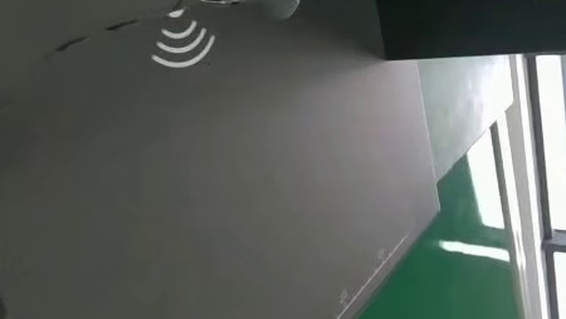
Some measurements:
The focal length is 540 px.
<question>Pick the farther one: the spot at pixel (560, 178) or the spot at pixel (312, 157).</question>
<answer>The spot at pixel (560, 178)</answer>
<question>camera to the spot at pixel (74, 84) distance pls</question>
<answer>21.1cm</answer>
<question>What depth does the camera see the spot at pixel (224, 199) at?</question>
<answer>27.9cm</answer>
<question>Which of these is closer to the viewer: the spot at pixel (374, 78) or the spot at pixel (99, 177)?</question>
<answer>The spot at pixel (99, 177)</answer>
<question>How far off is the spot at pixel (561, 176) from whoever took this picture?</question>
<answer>303.8cm</answer>
